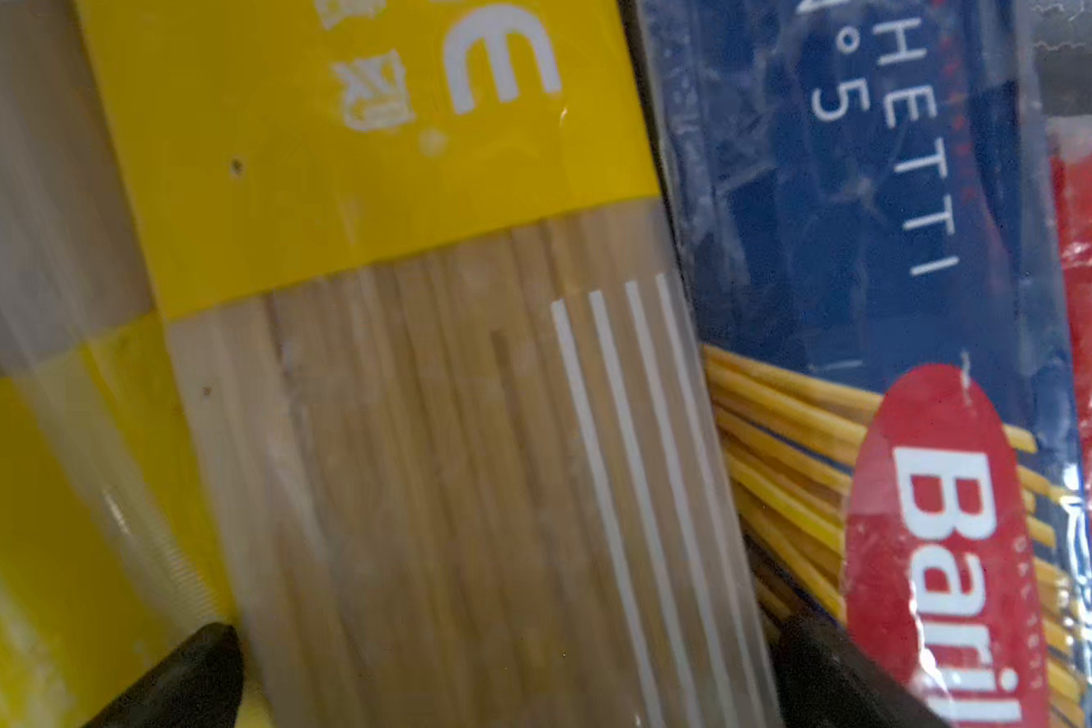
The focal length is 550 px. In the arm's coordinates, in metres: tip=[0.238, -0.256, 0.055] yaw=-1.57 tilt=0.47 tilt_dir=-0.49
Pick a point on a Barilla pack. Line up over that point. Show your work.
Barilla pack: pixel (878, 303)
Where the gripper would land: (506, 666)
Error right in the picture ≈ 0.055 m
Error up in the picture ≈ 0.058 m
Picture right, in the arm's axes = (cos(yaw), sin(yaw)) = (cos(-1.57), sin(-1.57)) = (0.001, -1.000)
Picture up, in the arm's axes = (-sin(yaw), cos(yaw)) = (1.000, 0.001)
Move = error right × picture right + error up × picture up = 0.055 × (0.001, -1.000) + 0.058 × (1.000, 0.001) = (0.058, -0.055) m
Goal = tip + move = (0.238, -0.256) + (0.058, -0.055) = (0.296, -0.311) m
Length of the move = √(0.058² + (-0.055)²) = 0.080 m
Lined up before the move (within 0.02 m)? 0.080 ≥ 0.02, so no
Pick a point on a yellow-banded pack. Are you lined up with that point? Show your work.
Yellow-banded pack: pixel (406, 390)
Where the gripper would land: (506, 666)
Error right in the picture ≈ -0.017 m
Error up in the picture ≈ 0.047 m
Picture right, in the arm's axes = (cos(yaw), sin(yaw)) = (cos(-1.57), sin(-1.57)) = (0.001, -1.000)
Picture up, in the arm's axes = (-sin(yaw), cos(yaw)) = (1.000, 0.001)
Move = error right × picture right + error up × picture up = -0.017 × (0.001, -1.000) + 0.047 × (1.000, 0.001) = (0.047, 0.017) m
Goal = tip + move = (0.238, -0.256) + (0.047, 0.017) = (0.285, -0.239) m
Length of the move = √(0.047² + 0.017²) = 0.050 m
Lined up (within 0.02 m)? 0.050 ≥ 0.02, so no
